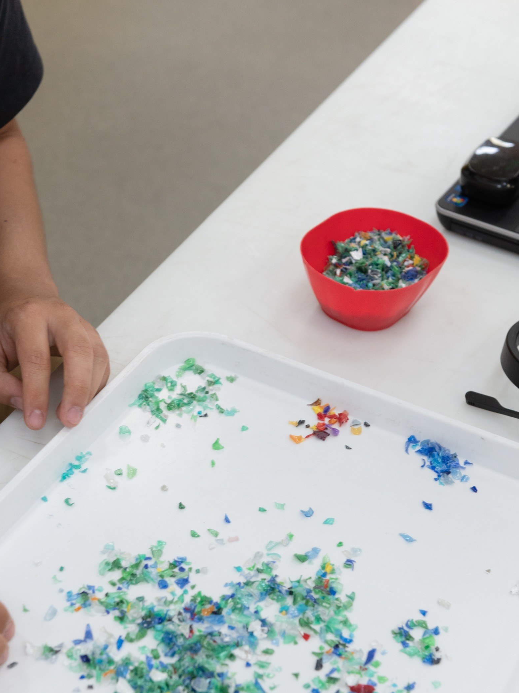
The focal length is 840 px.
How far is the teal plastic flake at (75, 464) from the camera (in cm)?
79.8
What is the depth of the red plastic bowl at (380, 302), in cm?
92.7
